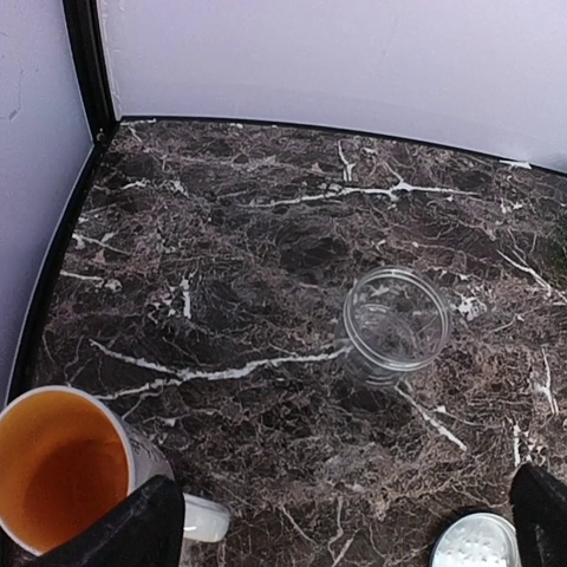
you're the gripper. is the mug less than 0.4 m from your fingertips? yes
